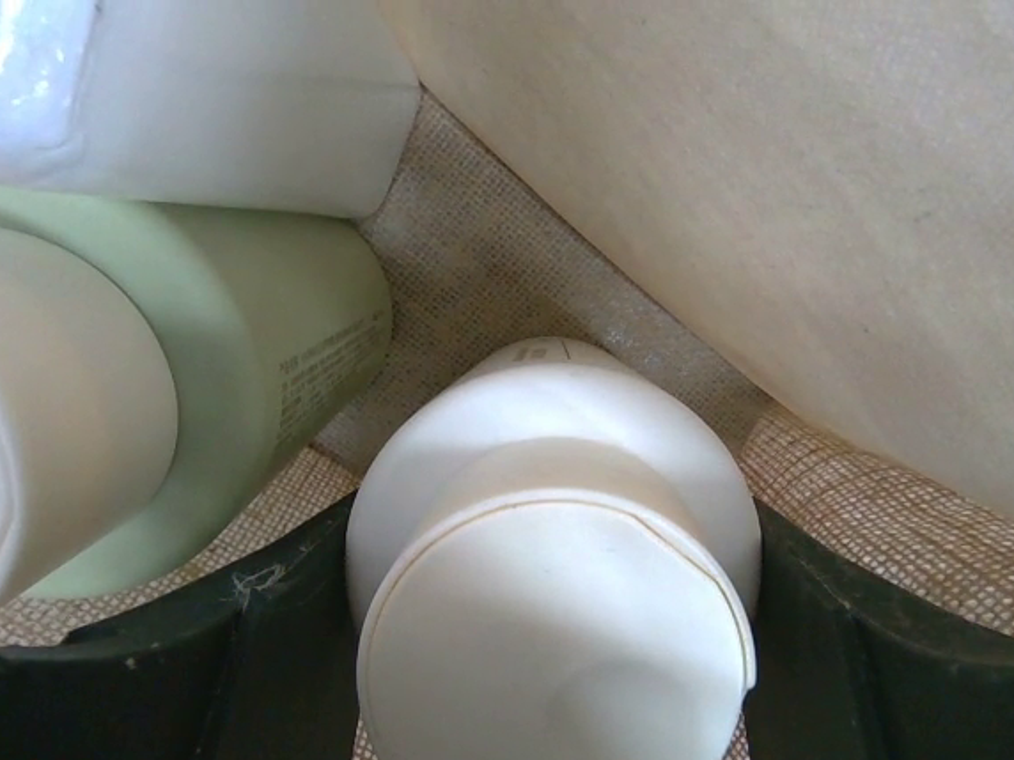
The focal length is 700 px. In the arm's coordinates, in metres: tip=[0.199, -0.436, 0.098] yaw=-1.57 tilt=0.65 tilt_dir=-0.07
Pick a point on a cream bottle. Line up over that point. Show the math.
Cream bottle: at (178, 344)
Where the gripper would land: (551, 507)
Offset right in the picture ≈ -0.057 m
Offset up in the picture ≈ 0.039 m
Picture right, in the arm's axes = (cos(yaw), sin(yaw)) = (cos(-1.57), sin(-1.57)) = (0.001, -1.000)
Picture up, in the arm's axes = (-sin(yaw), cos(yaw)) = (1.000, 0.001)
Move = offset right × picture right + offset up × picture up = -0.057 × (0.001, -1.000) + 0.039 × (1.000, 0.001) = (0.039, 0.057) m
Target = tip + move = (0.199, -0.436) + (0.039, 0.057) = (0.238, -0.379) m
Distance to move = √(0.039² + 0.057²) = 0.069 m
Already lined up (within 0.02 m)? 0.069 ≥ 0.02, so no
